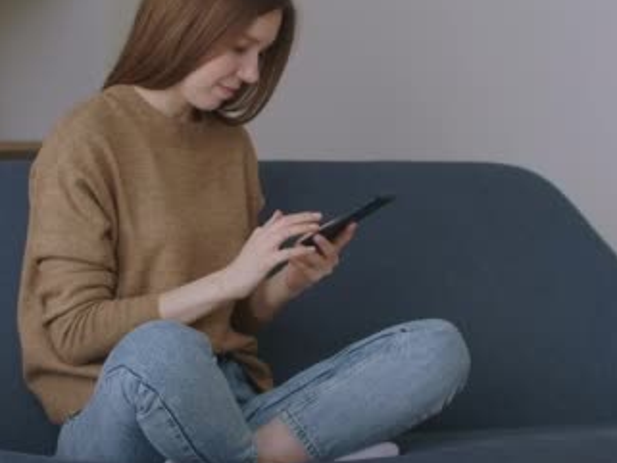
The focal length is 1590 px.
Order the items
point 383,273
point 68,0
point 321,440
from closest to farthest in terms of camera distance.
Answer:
point 321,440 → point 383,273 → point 68,0

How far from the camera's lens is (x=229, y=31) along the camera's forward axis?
83.4 inches

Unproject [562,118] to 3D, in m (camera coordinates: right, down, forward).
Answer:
(0.55, -0.25, 3.45)

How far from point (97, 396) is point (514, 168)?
1.13 meters

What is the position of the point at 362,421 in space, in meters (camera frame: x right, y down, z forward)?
(0.07, 0.24, 2.04)

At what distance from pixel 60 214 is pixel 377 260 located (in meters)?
0.73

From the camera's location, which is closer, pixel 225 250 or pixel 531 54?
pixel 225 250

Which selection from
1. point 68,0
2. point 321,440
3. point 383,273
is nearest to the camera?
point 321,440

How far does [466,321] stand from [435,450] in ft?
2.01

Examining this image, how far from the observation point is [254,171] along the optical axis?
2385mm

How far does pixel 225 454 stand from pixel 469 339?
79 centimetres

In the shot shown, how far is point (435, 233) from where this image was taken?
8.79 feet

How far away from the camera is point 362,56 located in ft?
11.8

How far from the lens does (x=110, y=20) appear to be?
336cm

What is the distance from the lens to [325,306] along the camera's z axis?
101 inches

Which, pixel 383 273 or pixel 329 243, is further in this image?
pixel 383 273

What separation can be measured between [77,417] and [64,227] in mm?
245

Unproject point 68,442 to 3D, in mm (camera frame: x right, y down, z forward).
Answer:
(-306, 270, 2030)

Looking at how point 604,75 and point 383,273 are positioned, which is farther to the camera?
point 604,75

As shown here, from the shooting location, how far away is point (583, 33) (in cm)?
341

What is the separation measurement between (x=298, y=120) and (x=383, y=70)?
24 centimetres

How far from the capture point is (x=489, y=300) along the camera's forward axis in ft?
8.68

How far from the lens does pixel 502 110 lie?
350 centimetres
